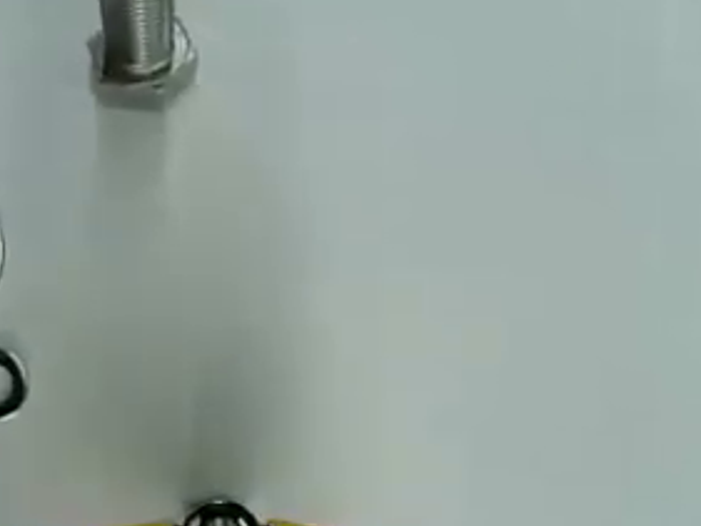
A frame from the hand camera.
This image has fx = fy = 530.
How far does the camera sit from the point at (113, 430)?
=> approximately 11.7 centimeters
The point at (150, 322) — depth?
=> approximately 12.6 centimeters
Let me know the depth of the point at (11, 95).
=> approximately 12.8 centimeters
Give me the depth of the point at (153, 120).
=> approximately 14.0 centimeters
How far would I have to move to get from the point at (153, 120) to the point at (11, 95) in a straight line?
=> approximately 4.5 centimeters
What is the distance between the camera and the point at (550, 377)?
=> approximately 16.2 centimeters
The point at (550, 377) to the point at (113, 430), how far?
=> approximately 13.2 centimeters
